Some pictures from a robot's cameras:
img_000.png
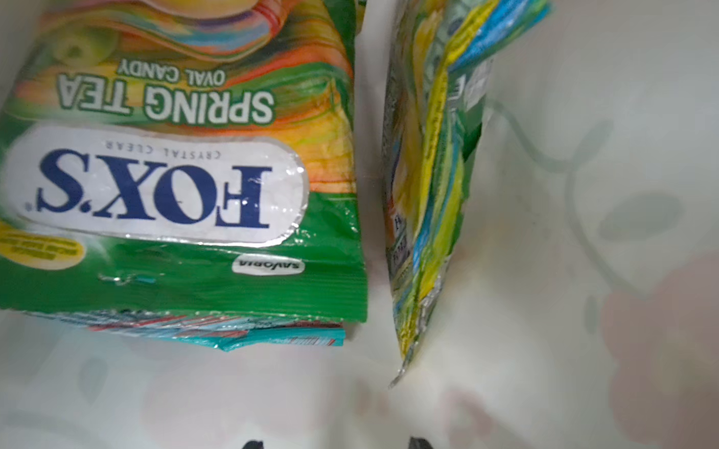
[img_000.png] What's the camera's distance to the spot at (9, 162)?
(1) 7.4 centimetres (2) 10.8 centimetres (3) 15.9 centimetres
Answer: (2)
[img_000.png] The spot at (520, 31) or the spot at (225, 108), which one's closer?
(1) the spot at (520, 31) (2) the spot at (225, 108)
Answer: (1)
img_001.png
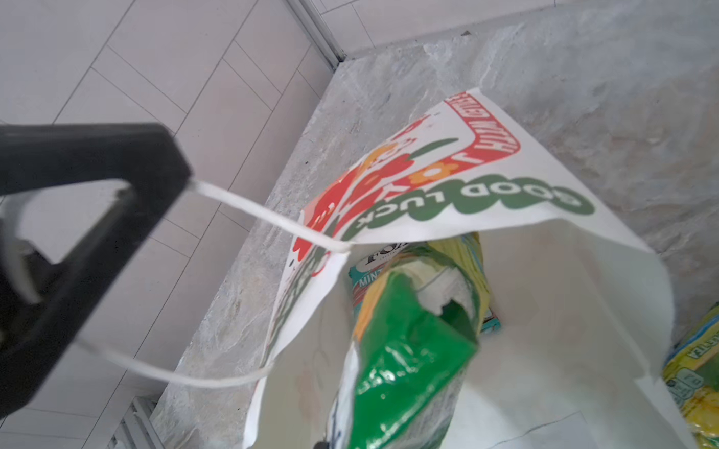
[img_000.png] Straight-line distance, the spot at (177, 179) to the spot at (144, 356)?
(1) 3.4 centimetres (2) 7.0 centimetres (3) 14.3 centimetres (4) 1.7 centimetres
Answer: (2)
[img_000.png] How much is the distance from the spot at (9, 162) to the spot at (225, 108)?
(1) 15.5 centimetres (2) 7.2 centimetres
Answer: (2)
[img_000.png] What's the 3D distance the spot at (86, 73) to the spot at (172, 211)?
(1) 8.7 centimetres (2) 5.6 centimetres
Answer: (2)
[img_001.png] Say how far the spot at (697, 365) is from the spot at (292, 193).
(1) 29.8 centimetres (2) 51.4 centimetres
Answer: (2)
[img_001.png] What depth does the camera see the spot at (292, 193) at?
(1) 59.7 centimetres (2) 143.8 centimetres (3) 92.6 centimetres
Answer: (1)
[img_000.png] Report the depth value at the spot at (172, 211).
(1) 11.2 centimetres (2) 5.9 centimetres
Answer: (1)
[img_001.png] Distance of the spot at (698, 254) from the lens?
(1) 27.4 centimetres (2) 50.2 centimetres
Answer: (1)
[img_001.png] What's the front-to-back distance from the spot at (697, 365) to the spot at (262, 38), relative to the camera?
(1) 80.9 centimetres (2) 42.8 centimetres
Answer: (2)
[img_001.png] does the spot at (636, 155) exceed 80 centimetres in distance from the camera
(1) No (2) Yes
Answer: (1)
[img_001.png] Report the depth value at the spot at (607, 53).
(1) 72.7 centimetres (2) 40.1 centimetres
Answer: (2)
